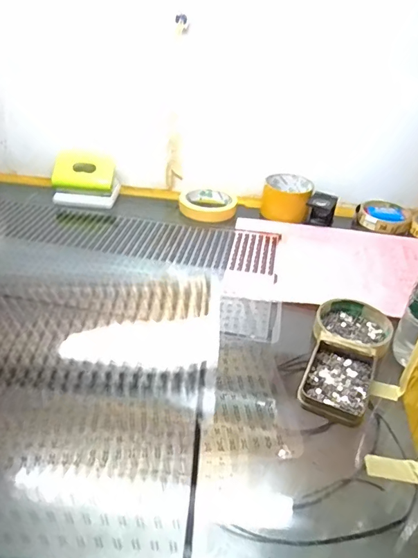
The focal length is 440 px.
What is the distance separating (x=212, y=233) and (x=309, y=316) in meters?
0.208

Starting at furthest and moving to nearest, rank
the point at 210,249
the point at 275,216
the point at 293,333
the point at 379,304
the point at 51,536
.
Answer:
the point at 275,216
the point at 210,249
the point at 379,304
the point at 293,333
the point at 51,536

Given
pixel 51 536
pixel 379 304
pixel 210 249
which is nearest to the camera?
pixel 51 536

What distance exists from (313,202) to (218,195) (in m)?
0.157

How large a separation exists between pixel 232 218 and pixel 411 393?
0.387 metres

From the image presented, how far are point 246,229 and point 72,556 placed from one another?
0.460 metres

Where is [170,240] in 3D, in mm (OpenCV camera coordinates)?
(-54, -54, 622)

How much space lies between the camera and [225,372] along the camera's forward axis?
17.03 inches

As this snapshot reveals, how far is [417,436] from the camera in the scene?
36.7 cm

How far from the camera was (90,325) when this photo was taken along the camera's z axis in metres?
0.537

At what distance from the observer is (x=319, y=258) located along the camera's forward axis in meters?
0.615

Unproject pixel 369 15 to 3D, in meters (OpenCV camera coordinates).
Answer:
(0.283, -0.465, 0.781)

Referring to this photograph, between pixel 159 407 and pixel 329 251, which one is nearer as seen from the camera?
pixel 159 407

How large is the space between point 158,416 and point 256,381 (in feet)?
0.332

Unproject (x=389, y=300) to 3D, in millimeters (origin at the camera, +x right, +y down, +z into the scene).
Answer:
(224, 26, 549)

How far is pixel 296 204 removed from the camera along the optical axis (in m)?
0.693

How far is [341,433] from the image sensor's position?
0.570 metres

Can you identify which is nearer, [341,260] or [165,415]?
[165,415]

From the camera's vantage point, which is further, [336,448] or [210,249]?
[210,249]

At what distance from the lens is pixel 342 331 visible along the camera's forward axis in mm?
486

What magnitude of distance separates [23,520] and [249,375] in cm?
23.2

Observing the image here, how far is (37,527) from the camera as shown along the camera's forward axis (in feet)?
1.218

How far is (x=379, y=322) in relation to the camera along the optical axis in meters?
0.490
